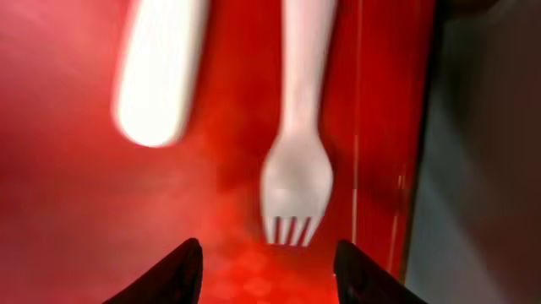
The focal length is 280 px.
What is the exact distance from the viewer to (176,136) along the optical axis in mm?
102

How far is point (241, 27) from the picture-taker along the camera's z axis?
0.091 metres

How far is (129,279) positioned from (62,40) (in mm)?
110

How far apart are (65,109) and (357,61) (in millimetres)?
108

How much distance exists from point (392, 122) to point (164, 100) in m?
0.084

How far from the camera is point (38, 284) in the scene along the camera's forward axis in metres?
0.135

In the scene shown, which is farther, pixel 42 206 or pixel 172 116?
pixel 42 206

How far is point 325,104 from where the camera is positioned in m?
0.101

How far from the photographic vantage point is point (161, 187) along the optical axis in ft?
0.376

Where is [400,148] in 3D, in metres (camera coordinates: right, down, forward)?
(0.053, -0.001, 0.109)

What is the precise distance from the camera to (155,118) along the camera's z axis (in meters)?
0.097

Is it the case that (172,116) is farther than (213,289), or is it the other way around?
(213,289)

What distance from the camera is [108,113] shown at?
10.2cm

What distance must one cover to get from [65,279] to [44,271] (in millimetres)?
10

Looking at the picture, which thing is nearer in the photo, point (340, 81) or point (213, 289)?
point (340, 81)

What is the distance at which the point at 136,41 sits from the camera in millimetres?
88

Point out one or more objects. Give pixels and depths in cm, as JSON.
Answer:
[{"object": "white fork", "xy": [297, 182], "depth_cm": 10.5}, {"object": "white spoon", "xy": [160, 72], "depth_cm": 9.1}]

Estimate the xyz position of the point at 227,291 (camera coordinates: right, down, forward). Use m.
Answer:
(-0.020, 0.072, 0.139)
